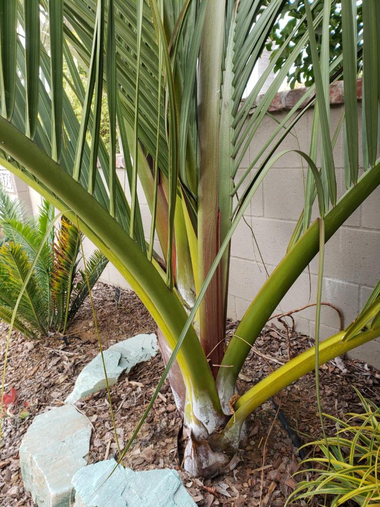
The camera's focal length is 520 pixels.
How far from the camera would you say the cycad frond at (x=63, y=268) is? 2.22 metres.
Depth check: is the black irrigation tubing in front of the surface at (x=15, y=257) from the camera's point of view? Yes.
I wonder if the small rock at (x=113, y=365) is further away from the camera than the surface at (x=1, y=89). Yes.
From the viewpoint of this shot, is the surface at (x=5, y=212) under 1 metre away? No.
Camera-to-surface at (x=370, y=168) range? 1.11 metres.
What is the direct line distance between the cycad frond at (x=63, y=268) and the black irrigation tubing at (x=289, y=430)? 1.20 metres.
